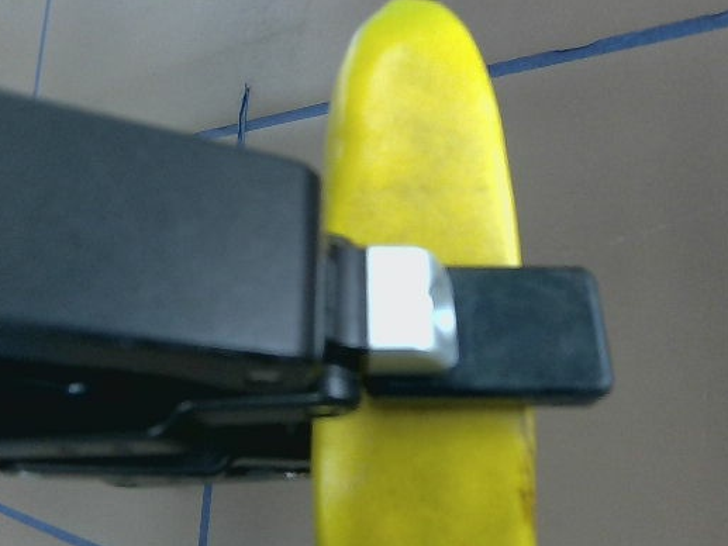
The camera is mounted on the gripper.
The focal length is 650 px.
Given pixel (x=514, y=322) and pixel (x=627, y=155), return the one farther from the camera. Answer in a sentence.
Pixel (x=627, y=155) is further away.
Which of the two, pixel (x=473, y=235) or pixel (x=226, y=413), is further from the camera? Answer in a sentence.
That's pixel (x=473, y=235).
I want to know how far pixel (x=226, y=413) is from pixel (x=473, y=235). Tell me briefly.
About 5.2 cm, straight-line.
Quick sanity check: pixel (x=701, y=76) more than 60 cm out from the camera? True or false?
false
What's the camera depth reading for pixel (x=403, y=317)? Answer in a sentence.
The depth is 9.0 cm.
